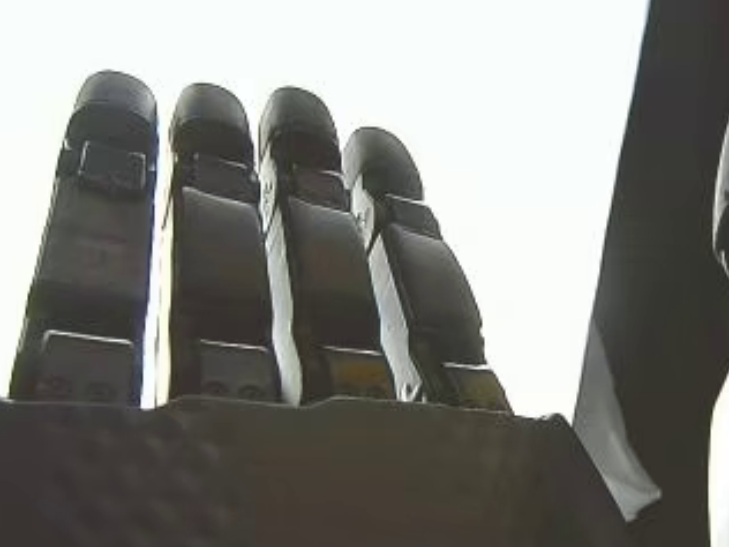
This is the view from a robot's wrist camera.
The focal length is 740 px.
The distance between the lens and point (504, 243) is 501 millimeters.
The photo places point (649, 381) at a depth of 634 millimeters.
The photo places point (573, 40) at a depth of 490 millimeters.
